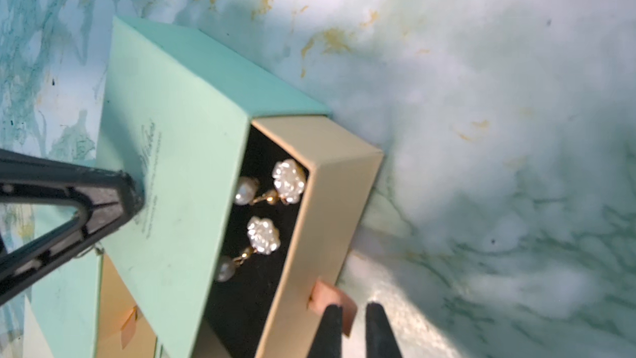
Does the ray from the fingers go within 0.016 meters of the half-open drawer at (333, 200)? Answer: Nope.
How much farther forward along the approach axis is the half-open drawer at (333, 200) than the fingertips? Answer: Along the gripper's pointing direction, the half-open drawer at (333, 200) lies ahead of the fingertips by 0.012 meters.
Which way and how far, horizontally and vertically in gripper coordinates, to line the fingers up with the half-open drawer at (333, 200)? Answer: The in-plane displacement from the gripper axis to the half-open drawer at (333, 200) amounts to 0.003 meters to the left and 0.031 meters up.
